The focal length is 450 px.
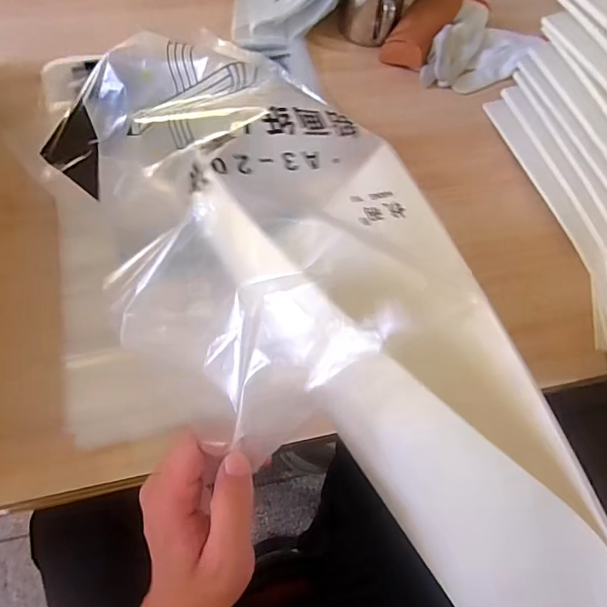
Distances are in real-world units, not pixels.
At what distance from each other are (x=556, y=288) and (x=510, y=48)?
0.39 meters

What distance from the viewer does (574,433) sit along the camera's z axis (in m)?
1.33

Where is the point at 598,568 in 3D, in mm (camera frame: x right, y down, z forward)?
(167, 150, 249)

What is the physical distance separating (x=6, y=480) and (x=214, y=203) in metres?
0.30

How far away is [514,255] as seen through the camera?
487mm

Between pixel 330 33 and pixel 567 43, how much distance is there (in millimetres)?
318

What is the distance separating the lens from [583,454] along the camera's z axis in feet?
4.40

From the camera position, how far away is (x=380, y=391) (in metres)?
0.27

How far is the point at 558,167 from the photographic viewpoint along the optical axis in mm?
522

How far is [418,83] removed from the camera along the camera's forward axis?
62.8cm

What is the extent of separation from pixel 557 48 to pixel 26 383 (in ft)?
2.12

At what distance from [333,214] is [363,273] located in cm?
4.7

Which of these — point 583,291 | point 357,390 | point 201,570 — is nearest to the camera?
point 201,570

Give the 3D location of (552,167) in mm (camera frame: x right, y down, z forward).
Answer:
(292, -159, 529)

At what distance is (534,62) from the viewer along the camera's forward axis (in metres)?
0.54

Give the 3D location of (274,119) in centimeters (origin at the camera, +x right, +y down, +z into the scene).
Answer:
(-2.0, -12.6, 30.9)

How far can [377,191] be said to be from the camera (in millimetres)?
335

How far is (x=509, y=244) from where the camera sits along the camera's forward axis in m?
0.49

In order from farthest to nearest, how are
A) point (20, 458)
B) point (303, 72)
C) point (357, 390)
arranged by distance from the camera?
point (303, 72) > point (20, 458) > point (357, 390)

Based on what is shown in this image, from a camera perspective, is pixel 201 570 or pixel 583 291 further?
pixel 583 291

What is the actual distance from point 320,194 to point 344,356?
0.12 metres

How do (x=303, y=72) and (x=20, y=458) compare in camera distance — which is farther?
(x=303, y=72)

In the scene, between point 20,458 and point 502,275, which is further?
point 502,275
